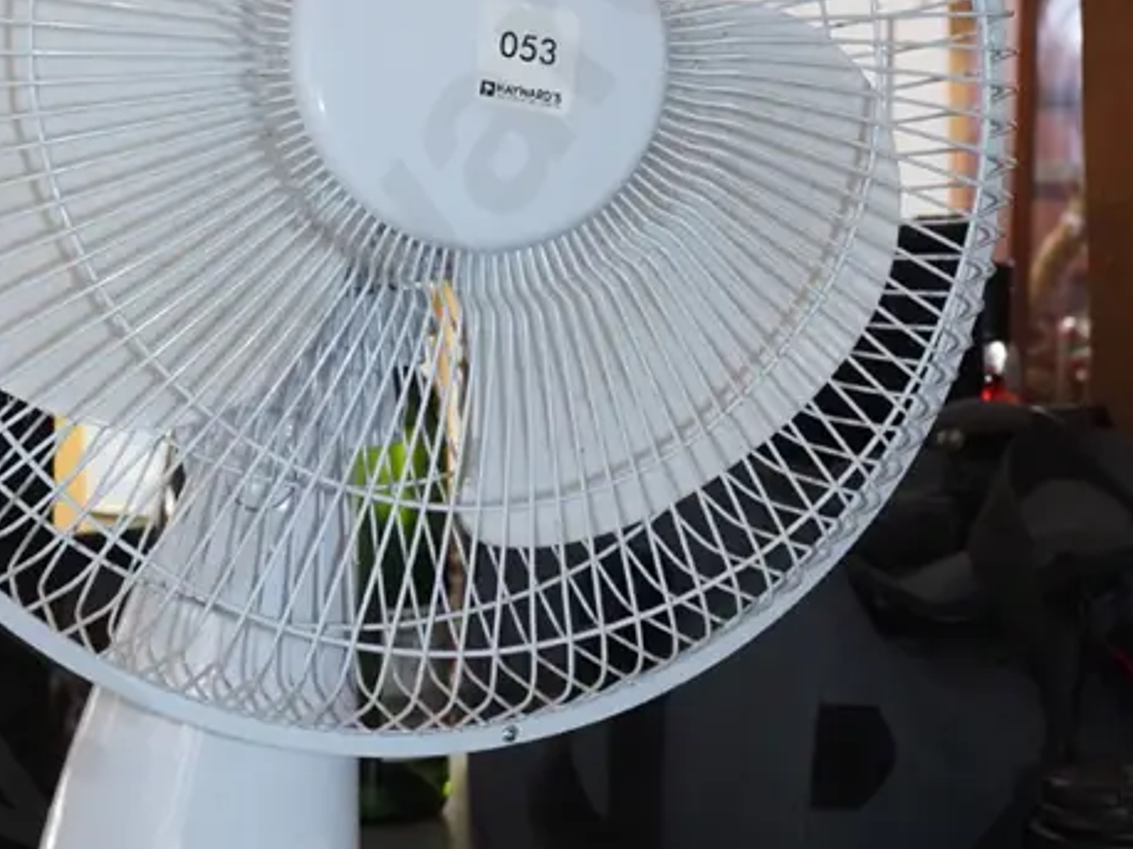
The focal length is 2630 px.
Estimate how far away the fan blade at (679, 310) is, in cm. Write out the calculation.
Endpoints: (851, 58), (479, 541)
Real size ≈ 14.9 cm
Size in pixels = √((851 - 479)² + (541 - 58)²) = 610 px
Distance from the camera = focal length · real size / size in pixels = 2630 · 14.9 / 610 = 64.2 cm
